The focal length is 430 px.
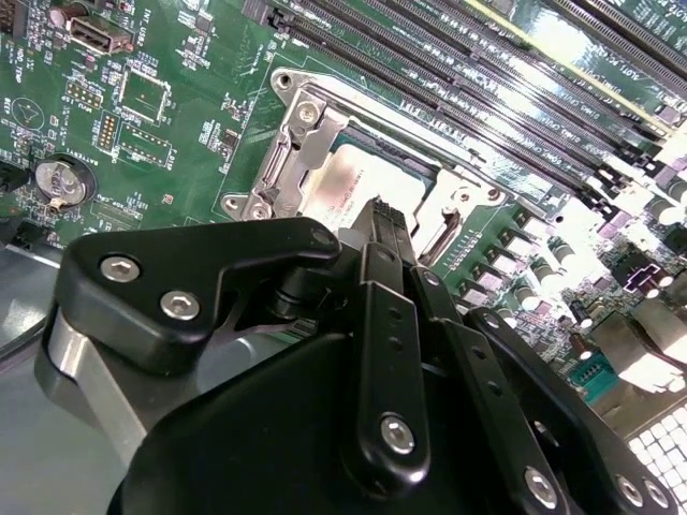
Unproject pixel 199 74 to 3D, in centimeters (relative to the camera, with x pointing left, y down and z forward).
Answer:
(5.2, -6.6, 15.4)

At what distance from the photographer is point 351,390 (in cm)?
7.2

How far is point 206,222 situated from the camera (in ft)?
0.611

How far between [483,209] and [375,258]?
8.0cm

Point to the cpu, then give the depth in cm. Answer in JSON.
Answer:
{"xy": [360, 186], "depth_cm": 16.6}

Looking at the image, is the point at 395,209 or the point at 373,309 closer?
the point at 373,309

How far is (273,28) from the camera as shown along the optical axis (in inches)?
5.70

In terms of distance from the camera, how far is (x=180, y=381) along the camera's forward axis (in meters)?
0.073

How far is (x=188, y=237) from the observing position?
0.294 feet

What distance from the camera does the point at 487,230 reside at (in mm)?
183

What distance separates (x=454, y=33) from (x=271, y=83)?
66 mm

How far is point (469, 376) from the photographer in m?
0.085

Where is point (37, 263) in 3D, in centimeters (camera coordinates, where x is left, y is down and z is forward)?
(13.8, 0.4, 19.0)

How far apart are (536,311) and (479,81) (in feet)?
0.375

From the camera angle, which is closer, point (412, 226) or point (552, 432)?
point (552, 432)

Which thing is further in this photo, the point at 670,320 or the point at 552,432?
the point at 670,320

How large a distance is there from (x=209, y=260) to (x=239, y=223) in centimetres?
1.9

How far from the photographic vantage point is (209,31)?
14.6cm
